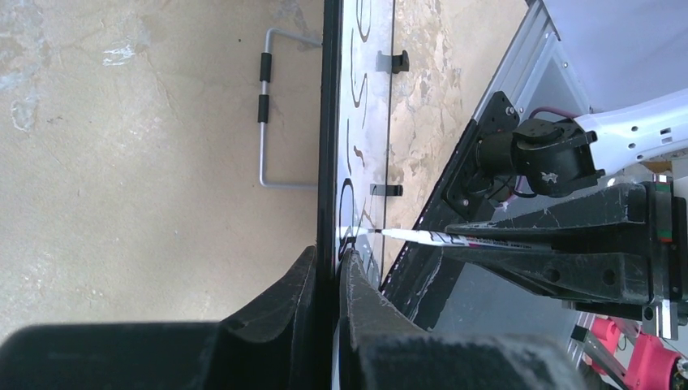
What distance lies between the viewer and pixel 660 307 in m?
0.16

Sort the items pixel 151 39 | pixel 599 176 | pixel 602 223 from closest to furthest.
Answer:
pixel 602 223
pixel 151 39
pixel 599 176

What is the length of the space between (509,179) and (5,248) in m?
0.57

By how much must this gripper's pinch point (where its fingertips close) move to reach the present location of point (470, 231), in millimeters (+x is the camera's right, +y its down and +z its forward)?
(96, 0, 104)

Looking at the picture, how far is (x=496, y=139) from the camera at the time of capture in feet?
1.57

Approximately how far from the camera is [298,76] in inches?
14.06

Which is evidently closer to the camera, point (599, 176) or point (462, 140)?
point (599, 176)

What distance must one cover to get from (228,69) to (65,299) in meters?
0.23

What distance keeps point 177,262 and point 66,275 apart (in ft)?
0.25

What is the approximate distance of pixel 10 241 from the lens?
0.805 feet

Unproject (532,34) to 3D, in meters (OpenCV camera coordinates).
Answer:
(0.308, -0.275, 0.580)

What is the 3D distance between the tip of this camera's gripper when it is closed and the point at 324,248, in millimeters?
37

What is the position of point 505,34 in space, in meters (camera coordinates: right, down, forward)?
(0.246, -0.258, 0.546)

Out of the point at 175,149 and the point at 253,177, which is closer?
the point at 175,149

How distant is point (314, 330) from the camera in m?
0.10

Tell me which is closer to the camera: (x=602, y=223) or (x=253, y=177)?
(x=602, y=223)

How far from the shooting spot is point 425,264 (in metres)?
0.47

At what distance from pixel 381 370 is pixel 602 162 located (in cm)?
45.6

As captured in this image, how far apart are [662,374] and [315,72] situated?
102.7 cm

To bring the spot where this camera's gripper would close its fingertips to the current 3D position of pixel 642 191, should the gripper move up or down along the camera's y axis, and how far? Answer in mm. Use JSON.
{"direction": "up", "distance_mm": 28}

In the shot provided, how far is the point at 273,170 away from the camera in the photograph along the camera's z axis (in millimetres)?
349

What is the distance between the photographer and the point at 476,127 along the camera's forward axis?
51.0 cm

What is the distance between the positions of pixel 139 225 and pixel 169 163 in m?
0.06

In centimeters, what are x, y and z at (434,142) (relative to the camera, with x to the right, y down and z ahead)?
(11.5, -7.5, 47.3)

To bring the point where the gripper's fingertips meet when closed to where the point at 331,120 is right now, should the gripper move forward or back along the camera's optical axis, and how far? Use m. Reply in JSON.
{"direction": "back", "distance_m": 0.036}

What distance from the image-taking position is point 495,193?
533 mm

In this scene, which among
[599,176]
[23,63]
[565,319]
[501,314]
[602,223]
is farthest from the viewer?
[565,319]
